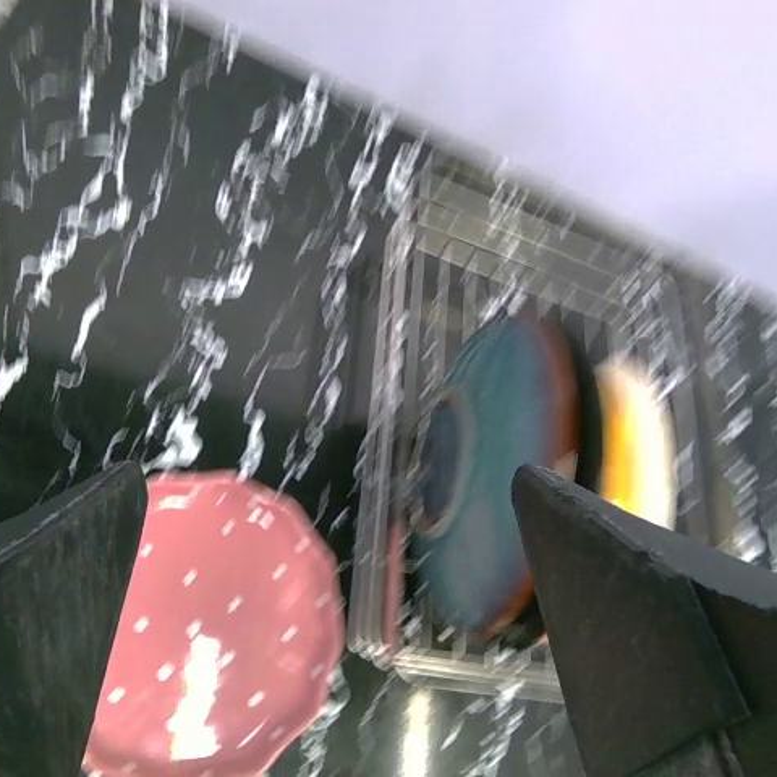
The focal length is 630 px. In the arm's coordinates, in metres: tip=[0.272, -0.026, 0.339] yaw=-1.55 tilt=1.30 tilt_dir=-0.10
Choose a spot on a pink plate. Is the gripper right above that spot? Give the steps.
Pink plate: at (227, 651)
Going straight down, the gripper lands at: (138, 595)
Gap right in the picture ≈ 0.060 m
Gap up in the picture ≈ -0.033 m
Picture right, in the arm's axes = (cos(yaw), sin(yaw)) = (cos(-1.55), sin(-1.55)) = (0.021, -1.000)
Picture up, in the arm's axes = (-sin(yaw), cos(yaw)) = (1.000, 0.021)
Move = gap right * picture right + gap up * picture up = 0.060 * (0.021, -1.000) + (-0.033) * (1.000, 0.021) = (-0.032, -0.061) m
Target = tip + move = (0.272, -0.026) + (-0.032, -0.061) = (0.240, -0.087) m
Distance to move = sqrt((-0.032)^2 + (-0.061)^2) = 0.069 m
Lined up (within 0.02 m)? 0.069 >= 0.02, so no
